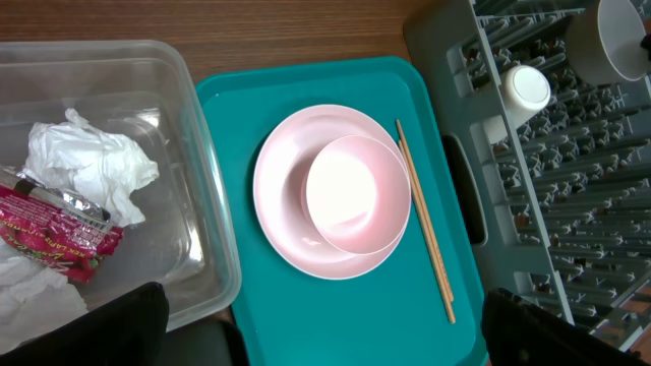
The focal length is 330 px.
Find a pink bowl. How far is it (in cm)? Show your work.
Pixel: (358, 189)
Edges: (358, 136), (358, 253)
Apparent size = 253 - 136 = 117 px
Real size: about 12.2 cm
Depth = focal length * real size / apparent size = 330 * 12.2 / 117 = 34.4 cm
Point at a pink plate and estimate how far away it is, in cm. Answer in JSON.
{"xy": [323, 122], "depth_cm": 36.3}
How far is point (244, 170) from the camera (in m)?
0.335
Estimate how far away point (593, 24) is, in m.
0.396
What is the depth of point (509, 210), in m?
0.394
